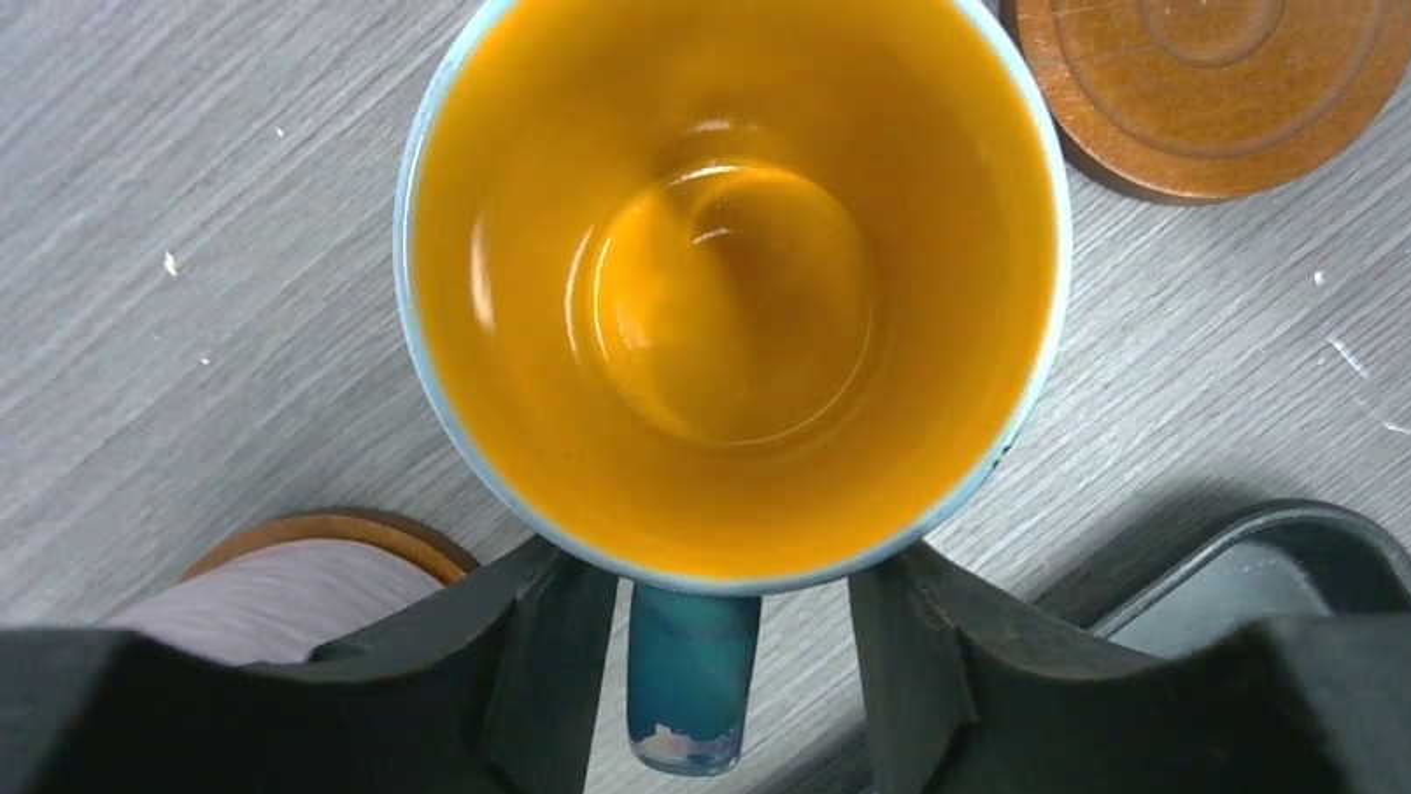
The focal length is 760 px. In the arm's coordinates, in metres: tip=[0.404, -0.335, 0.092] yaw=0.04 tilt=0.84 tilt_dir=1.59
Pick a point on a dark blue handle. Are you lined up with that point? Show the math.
Dark blue handle: pixel (694, 677)
Spot straight below the gripper: (730, 516)
Gap right in the picture ≈ -0.005 m
Gap up in the picture ≈ -0.018 m
Picture right, in the arm's axes = (cos(yaw), sin(yaw)) = (cos(0.04), sin(0.04)) = (0.999, 0.040)
Picture up, in the arm's axes = (-sin(yaw), cos(yaw)) = (-0.040, 0.999)
Move = gap right × picture right + gap up × picture up = -0.005 × (0.999, 0.040) + (-0.018) × (-0.040, 0.999) = (-0.004, -0.018) m
Target = tip + move = (0.404, -0.335) + (-0.004, -0.018) = (0.400, -0.353) m
Distance to move = √((-0.004)² + (-0.018)²) = 0.018 m
Lined up (within 0.02 m)? 0.018 < 0.02, so yes
